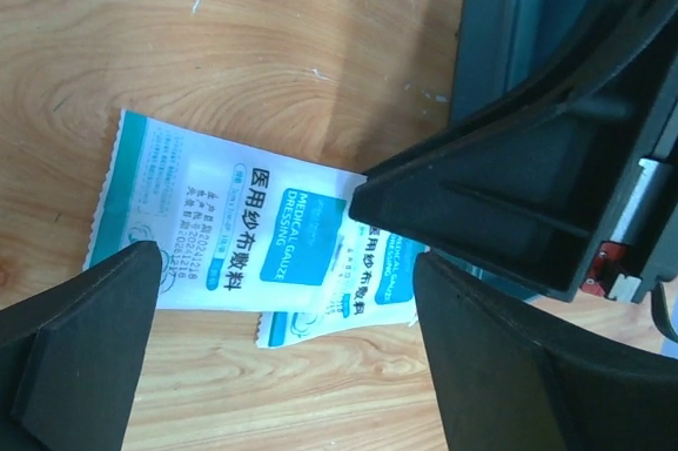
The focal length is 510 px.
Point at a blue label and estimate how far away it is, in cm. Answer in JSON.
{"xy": [309, 213], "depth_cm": 19.2}
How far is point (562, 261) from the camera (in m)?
0.169
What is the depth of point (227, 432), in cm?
19.9
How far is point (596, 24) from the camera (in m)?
0.172
